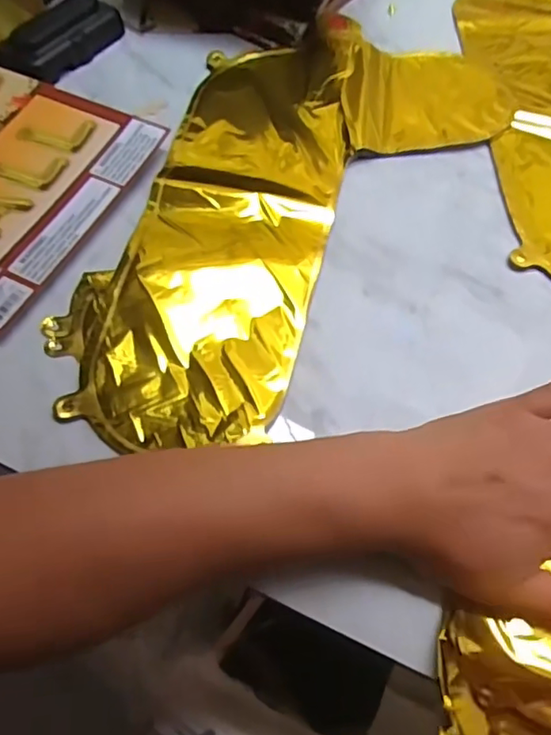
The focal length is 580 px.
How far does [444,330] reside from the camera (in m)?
0.358

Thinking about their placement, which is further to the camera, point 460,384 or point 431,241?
point 431,241

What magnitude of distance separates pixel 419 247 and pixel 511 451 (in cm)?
17.0

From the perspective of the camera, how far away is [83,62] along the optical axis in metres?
0.493

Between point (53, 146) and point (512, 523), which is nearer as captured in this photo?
point (512, 523)

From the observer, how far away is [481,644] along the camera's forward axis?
263 millimetres

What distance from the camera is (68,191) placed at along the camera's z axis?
0.405m

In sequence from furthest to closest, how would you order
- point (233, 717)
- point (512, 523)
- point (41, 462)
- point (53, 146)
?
point (53, 146) > point (233, 717) > point (41, 462) > point (512, 523)

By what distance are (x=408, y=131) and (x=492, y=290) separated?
0.508ft

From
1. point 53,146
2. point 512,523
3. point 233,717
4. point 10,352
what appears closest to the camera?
point 512,523

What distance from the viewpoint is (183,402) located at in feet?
1.081

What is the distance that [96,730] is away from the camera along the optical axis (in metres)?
0.757

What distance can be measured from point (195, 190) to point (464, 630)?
1.047 ft

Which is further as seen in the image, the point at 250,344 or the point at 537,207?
the point at 537,207

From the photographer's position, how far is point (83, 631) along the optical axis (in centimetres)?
20.8

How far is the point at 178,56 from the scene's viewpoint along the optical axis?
1.647 ft

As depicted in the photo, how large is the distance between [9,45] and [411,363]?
39.4 centimetres

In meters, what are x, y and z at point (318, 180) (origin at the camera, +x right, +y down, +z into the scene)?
(0.031, -0.131, 0.418)

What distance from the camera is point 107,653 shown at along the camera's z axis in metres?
0.793

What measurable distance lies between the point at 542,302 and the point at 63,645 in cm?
32.9

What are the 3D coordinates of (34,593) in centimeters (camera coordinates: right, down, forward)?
(-8.4, 7.9, 20.3)

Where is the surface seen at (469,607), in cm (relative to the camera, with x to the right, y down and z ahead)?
(9.3, 11.6, 27.1)

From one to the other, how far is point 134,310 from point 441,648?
252mm
